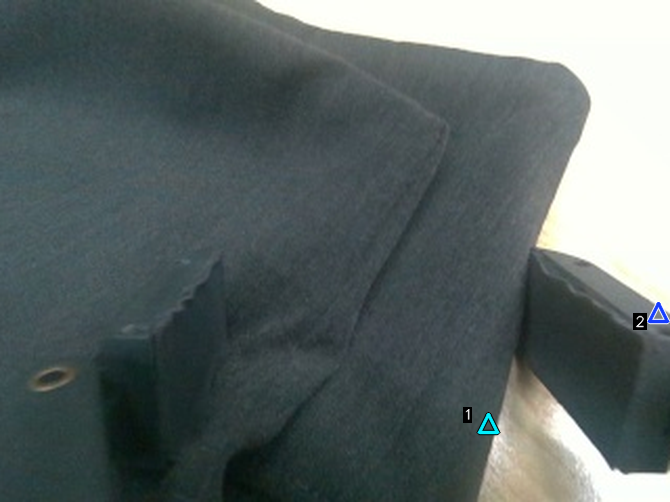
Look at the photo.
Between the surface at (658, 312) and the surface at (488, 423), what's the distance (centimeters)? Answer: 3.4 centimeters
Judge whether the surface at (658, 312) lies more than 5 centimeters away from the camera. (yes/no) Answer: yes
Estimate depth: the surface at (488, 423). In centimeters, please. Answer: Looks like 8.4 centimeters.
